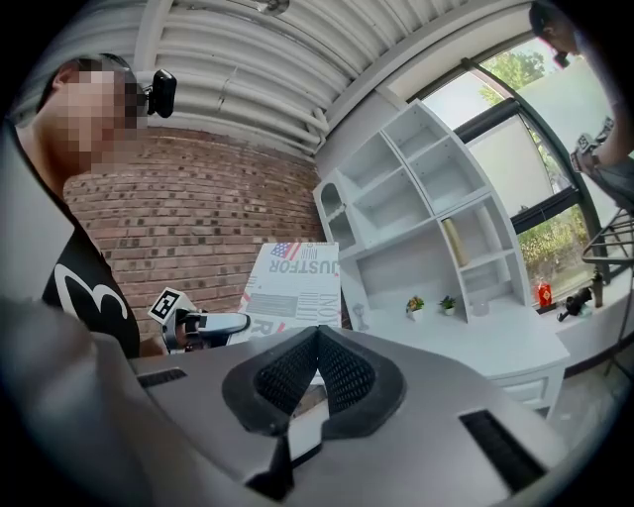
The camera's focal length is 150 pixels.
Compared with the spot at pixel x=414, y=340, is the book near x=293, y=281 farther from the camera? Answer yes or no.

no

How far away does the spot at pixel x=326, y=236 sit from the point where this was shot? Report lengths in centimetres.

110.8 centimetres

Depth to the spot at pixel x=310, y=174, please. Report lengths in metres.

1.529 metres

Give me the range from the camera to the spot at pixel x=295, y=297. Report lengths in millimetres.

234 millimetres

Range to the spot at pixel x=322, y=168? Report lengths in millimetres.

1601 millimetres

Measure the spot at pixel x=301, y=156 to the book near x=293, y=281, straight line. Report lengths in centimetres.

176.4 centimetres

